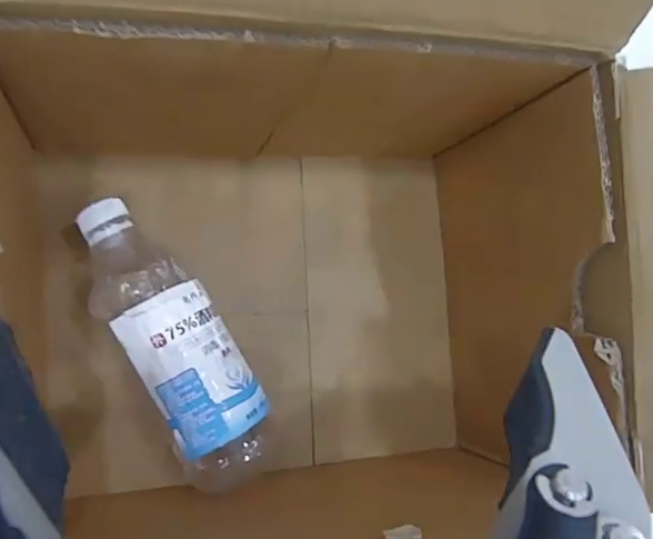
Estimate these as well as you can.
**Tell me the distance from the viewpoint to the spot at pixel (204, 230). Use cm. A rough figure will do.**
36

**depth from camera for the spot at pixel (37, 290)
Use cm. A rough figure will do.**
29

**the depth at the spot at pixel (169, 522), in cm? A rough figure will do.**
27

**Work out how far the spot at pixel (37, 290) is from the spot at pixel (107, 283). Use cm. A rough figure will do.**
4

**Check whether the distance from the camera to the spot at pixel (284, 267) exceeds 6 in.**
Yes

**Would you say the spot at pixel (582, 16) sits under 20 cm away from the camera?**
No

